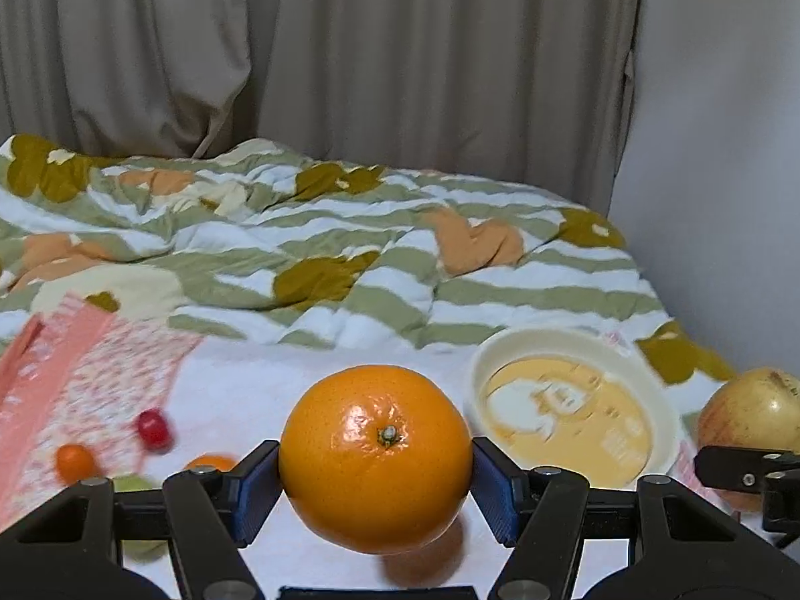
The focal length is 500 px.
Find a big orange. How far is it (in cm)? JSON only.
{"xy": [375, 457], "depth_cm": 12.4}
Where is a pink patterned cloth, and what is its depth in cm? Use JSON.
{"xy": [63, 378], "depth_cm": 41.1}
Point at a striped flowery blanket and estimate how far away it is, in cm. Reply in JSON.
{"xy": [309, 244], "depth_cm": 98.3}
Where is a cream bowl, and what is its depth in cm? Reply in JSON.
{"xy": [578, 416], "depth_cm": 42.0}
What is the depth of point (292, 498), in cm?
13.3
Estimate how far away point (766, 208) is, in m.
0.736
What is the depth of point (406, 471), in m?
0.124
